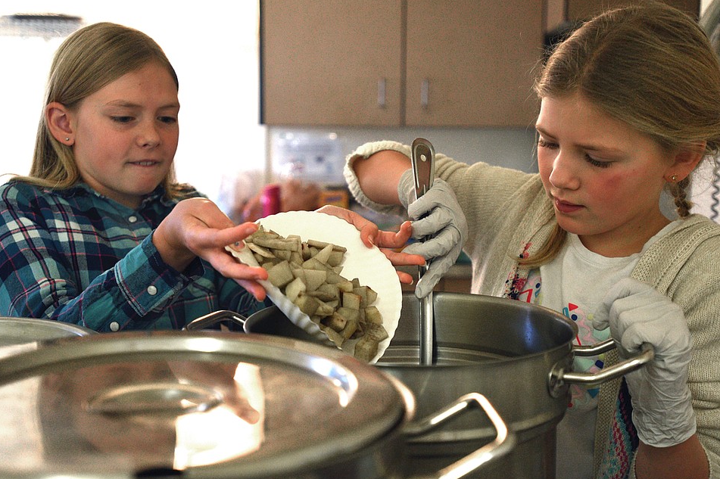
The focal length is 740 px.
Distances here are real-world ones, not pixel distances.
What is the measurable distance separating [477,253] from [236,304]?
444 mm

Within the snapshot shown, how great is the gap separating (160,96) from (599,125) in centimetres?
77

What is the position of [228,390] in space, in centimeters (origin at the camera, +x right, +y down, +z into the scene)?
(-8, 9, 43)

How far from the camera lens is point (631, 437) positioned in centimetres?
93

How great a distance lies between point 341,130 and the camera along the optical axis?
3.39 meters

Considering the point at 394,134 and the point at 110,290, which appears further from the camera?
the point at 394,134

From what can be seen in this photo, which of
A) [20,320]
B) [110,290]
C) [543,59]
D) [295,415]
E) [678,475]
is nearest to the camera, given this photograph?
[295,415]

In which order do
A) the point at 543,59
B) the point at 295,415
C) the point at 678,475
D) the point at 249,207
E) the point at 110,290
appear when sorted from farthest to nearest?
the point at 249,207 > the point at 543,59 > the point at 110,290 > the point at 678,475 > the point at 295,415

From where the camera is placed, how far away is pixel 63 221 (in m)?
1.27

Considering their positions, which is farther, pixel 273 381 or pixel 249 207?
pixel 249 207

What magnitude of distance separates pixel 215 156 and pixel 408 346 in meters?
2.61

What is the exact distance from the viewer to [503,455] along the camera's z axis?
1.29 ft

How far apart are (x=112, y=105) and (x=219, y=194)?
6.67ft

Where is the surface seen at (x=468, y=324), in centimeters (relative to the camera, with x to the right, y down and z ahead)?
(12, 10, 85)

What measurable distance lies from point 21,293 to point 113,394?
0.83 meters

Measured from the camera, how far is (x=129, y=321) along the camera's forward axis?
107cm

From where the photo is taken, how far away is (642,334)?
2.45ft

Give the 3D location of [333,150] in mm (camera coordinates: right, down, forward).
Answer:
(-121, -410, 3397)

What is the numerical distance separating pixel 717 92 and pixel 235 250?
70 cm

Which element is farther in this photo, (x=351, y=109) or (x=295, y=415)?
(x=351, y=109)

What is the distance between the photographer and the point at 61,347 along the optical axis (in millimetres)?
480

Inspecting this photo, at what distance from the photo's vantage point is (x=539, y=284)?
45.2 inches

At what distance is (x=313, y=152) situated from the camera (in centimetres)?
340
